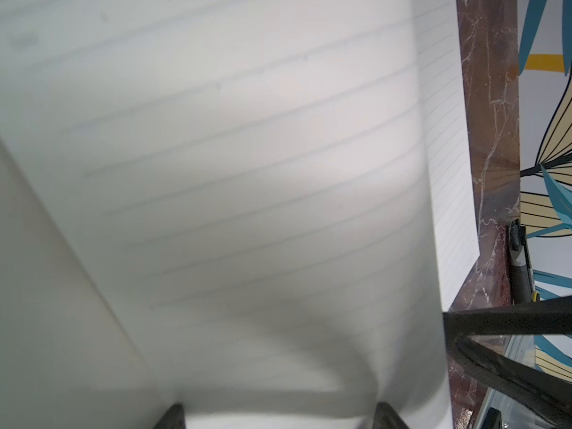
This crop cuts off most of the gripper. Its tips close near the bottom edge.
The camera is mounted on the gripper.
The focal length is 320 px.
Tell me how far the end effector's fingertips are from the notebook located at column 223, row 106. The fingertips are 8.2 centimetres from the notebook located at column 223, row 106.
